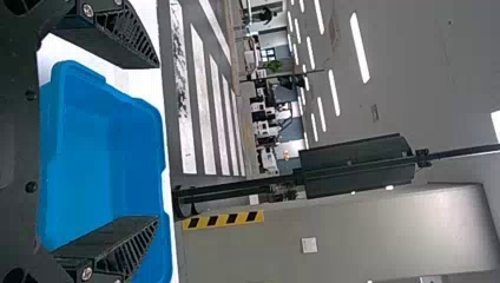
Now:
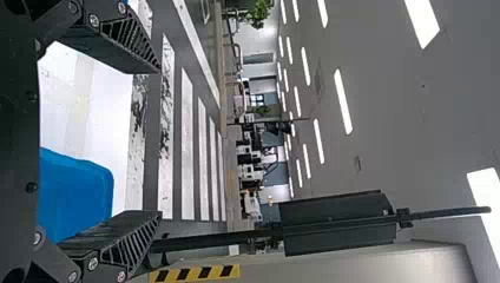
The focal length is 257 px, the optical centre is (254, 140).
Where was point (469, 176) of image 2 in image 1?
[493, 115]
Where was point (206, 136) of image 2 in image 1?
[221, 93]
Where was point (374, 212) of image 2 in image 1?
[393, 154]
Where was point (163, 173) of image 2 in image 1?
[184, 132]
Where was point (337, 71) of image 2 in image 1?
[354, 15]
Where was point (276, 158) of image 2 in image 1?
[290, 114]
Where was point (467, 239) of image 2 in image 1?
[486, 178]
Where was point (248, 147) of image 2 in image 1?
[262, 104]
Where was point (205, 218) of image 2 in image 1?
[226, 173]
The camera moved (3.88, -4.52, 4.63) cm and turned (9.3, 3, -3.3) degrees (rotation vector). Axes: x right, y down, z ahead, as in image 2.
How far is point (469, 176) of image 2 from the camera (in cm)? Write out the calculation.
In image 1: (493, 115)
Lens distortion: small
Without the rotation = (493, 115) rotated by (-9.3, -3, 3.3) degrees = (469, 170)
Parallax in y = 170 - 176 = -6 px, too small to triangulate
Depth: about 202.2 cm
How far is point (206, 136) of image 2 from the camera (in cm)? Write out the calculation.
In image 1: (221, 93)
Lens distortion: small
Without the rotation = (221, 93) rotated by (-9.3, -3, 3.3) degrees = (209, 133)
Parallax in x = 209 - 206 = 3 px, too small to triangulate
Depth: about 519.4 cm
